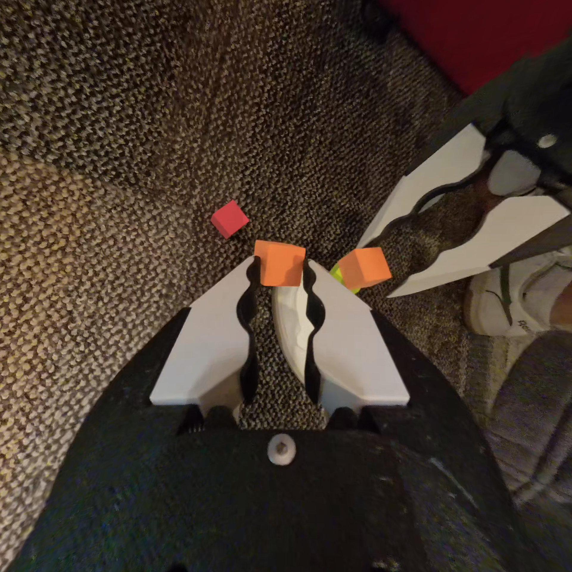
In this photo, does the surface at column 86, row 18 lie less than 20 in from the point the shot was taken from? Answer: yes
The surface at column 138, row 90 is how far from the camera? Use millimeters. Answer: 223 mm from the camera.
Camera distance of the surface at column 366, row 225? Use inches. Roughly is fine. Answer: Roughly 13 in.
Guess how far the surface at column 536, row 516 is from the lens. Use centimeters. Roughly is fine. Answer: 14 cm or so.
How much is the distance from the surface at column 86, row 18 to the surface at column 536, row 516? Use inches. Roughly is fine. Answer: Somewhere around 19 in.
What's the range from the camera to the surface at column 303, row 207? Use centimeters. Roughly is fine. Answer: Approximately 30 cm.
